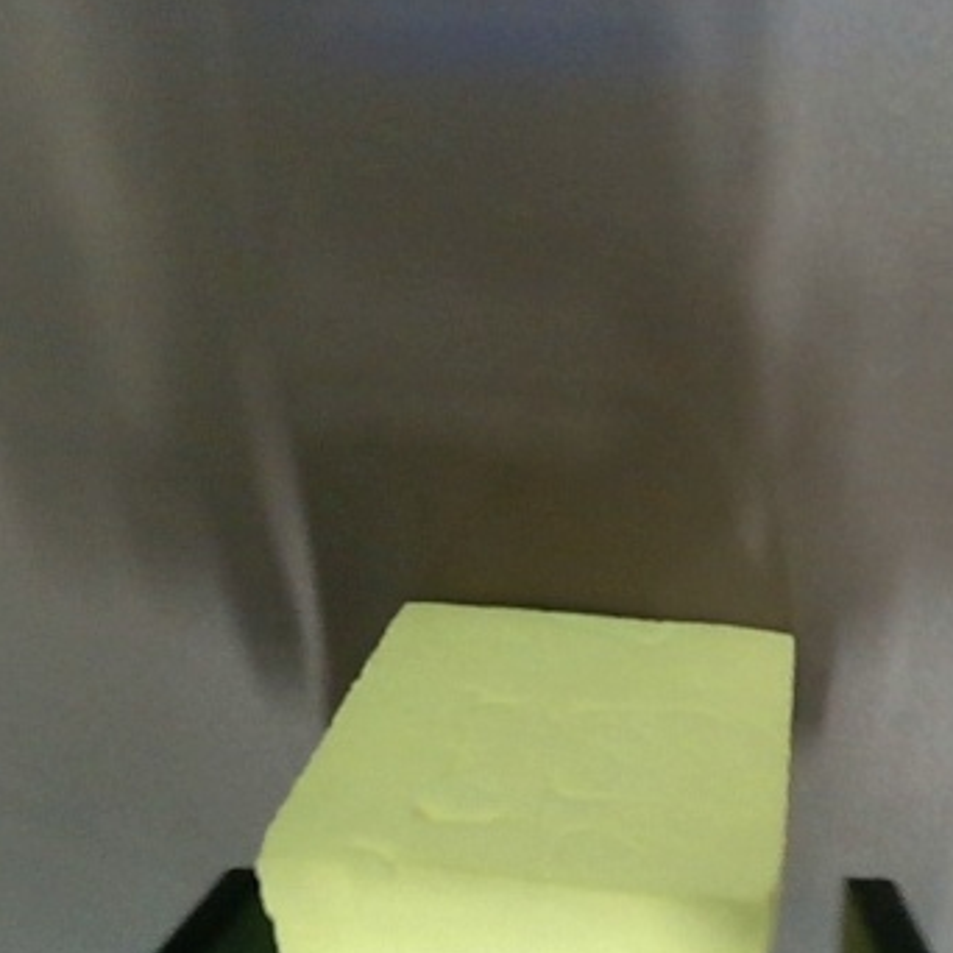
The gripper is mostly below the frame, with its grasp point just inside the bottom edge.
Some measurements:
Is the fingertip distance to the yellow block shorter than 0.1 metres? yes
